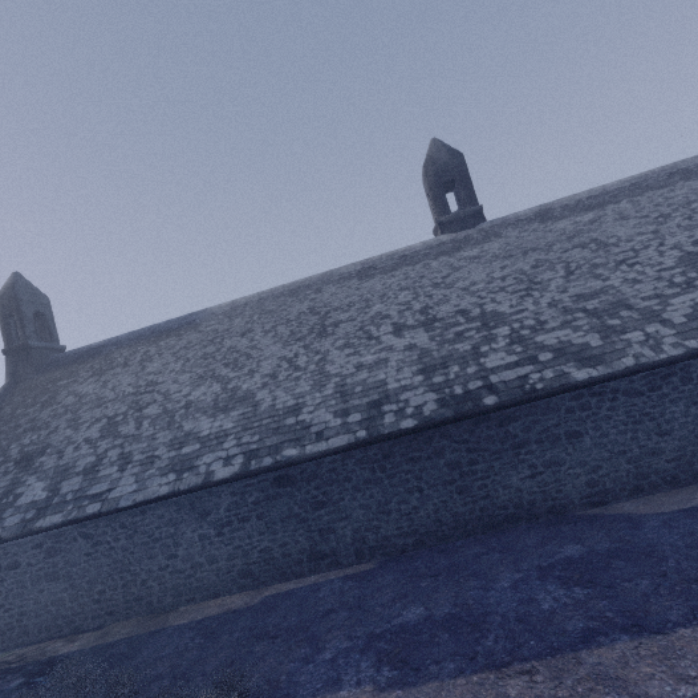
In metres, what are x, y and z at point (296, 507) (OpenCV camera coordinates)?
(-1.30, 3.97, 10.46)

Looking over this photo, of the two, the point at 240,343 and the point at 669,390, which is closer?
the point at 669,390

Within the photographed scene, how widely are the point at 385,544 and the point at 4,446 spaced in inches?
527

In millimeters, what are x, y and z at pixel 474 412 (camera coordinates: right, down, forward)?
(2955, 1501, 9898)

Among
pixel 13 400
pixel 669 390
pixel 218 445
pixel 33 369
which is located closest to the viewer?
pixel 669 390

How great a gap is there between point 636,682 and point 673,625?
120cm

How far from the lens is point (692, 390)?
9.51 m

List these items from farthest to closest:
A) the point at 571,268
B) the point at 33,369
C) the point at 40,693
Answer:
the point at 33,369 > the point at 571,268 > the point at 40,693

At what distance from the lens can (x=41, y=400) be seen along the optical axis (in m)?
16.1

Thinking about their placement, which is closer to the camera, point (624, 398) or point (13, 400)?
point (624, 398)

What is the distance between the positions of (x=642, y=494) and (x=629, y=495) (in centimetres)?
29

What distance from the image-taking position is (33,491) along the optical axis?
40.3ft

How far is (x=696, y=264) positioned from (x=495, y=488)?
8413mm

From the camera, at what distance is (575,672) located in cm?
506

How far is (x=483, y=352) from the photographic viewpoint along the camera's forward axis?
11.3 metres

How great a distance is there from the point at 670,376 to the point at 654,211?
761 centimetres

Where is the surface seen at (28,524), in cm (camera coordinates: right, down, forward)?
(-855, 472, 1129)

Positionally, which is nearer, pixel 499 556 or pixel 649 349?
pixel 499 556

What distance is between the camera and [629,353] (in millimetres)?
9877

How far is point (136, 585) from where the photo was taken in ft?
35.6

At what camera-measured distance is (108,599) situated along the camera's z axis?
10.9m

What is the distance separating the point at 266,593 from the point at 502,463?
643 centimetres

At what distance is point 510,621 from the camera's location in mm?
6381
